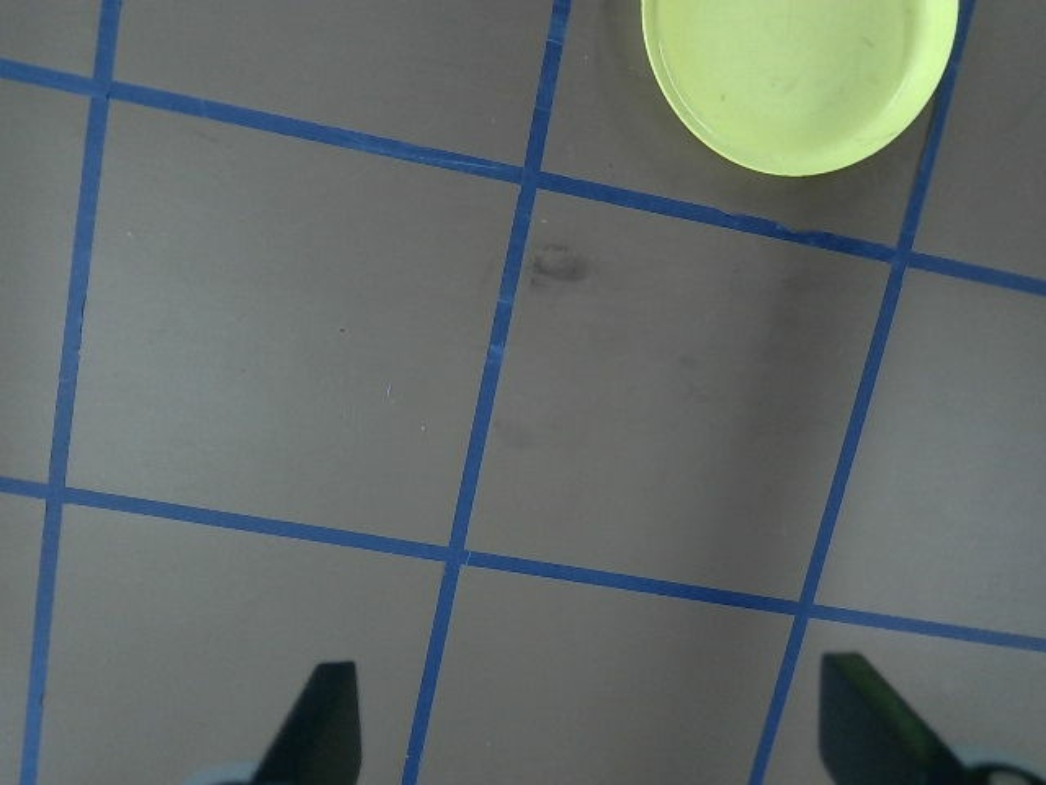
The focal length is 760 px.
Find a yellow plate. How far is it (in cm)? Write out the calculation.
Position in the image: (790, 85)
Edges: (661, 87), (935, 87)
Apparent span = 935 - 661 = 274 px
Physical span ≈ 16.2 cm
Depth = focal length · physical span / apparent span = 760 · 16.2 / 274 = 44.9 cm
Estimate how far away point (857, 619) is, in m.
0.516
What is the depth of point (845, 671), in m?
0.135
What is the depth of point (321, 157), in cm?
43.3
